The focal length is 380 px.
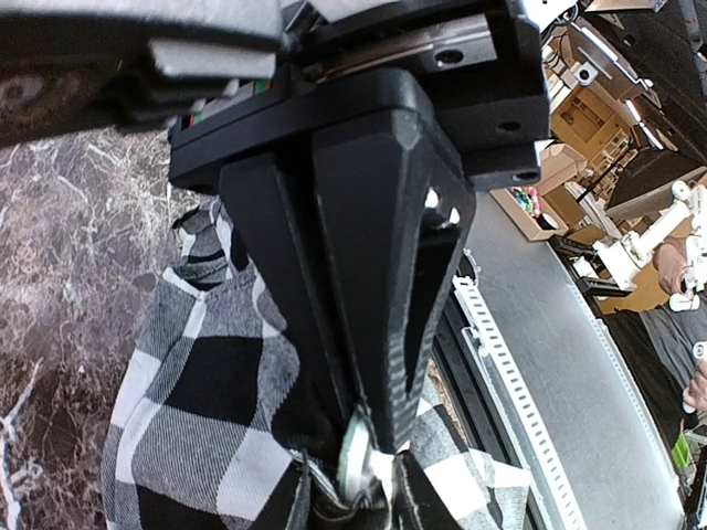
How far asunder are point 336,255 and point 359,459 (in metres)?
0.05

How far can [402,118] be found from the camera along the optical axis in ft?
0.21

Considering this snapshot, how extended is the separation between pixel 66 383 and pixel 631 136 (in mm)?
3239

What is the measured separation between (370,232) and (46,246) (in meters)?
0.25

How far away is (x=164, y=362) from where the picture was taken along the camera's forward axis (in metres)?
0.15

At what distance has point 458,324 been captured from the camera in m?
0.39

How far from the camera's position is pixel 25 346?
6.52 inches

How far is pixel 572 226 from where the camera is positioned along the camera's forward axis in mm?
1971

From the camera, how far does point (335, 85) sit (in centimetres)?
6.9

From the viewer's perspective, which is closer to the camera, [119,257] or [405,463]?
[405,463]

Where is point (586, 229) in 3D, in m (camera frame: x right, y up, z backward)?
(1.541, 0.239, -2.072)

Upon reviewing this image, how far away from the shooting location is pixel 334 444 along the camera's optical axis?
0.289ft

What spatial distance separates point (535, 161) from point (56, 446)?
246 millimetres

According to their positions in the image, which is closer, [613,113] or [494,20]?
[494,20]

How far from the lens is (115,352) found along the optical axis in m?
0.20

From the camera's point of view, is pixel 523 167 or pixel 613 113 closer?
pixel 523 167

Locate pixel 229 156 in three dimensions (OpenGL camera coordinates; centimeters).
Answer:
(-2.7, 2.6, -8.3)
